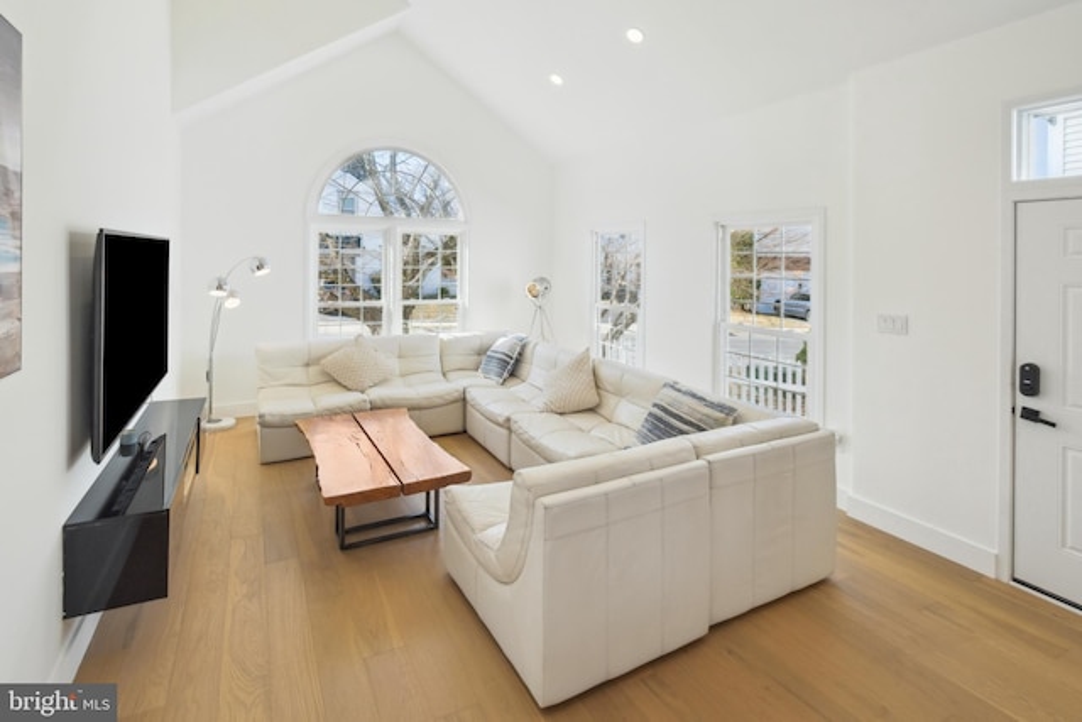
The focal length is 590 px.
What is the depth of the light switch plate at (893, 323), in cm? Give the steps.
Edges: (876, 325), (909, 325)
Actual size ≈ 18.8 cm
Apparent size = 909 - 876 = 33 px
Depth = focal length · actual size / apparent size = 590 · 18.8 / 33 = 336.1 cm
